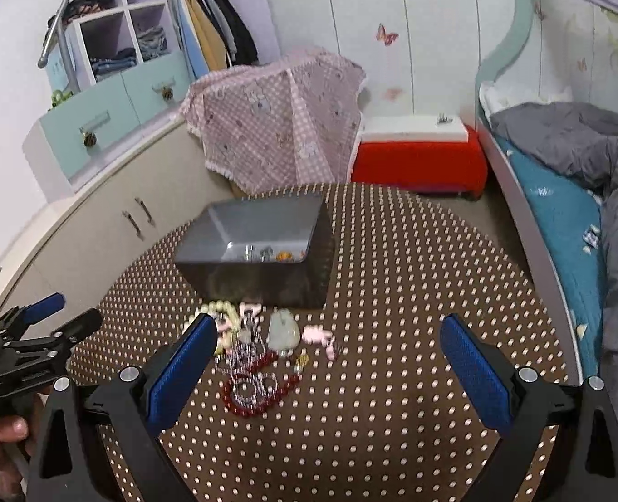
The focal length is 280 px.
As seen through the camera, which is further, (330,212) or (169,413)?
(330,212)

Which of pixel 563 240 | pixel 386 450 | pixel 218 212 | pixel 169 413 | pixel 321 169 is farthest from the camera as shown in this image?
pixel 321 169

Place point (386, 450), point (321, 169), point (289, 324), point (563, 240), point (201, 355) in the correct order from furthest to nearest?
point (321, 169)
point (563, 240)
point (289, 324)
point (386, 450)
point (201, 355)

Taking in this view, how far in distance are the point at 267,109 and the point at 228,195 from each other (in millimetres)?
494

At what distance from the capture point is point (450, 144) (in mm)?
1154

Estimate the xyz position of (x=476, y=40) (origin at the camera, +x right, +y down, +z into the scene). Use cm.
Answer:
(86.4, -110.3, 96.0)

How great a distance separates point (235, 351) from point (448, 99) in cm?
163.3

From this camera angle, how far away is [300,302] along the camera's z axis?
254mm

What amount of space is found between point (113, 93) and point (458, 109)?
5.512 feet

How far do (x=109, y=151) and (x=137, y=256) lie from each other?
1.261ft

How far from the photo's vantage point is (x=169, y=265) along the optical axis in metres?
0.363

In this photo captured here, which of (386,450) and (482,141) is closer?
(386,450)

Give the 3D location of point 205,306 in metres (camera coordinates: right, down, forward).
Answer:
(-0.113, 0.061, 0.290)

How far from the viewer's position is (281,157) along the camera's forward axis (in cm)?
101.5

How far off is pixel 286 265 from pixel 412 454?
6.82 inches

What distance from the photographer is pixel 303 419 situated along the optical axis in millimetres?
186

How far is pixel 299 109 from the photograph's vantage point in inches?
33.68

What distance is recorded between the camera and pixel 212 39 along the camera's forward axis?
0.972m

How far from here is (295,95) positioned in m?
0.833

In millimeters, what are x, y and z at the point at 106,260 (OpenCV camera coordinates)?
(-628, 37, 703)

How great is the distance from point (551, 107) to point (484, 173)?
529mm

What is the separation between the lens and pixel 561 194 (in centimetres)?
63.2
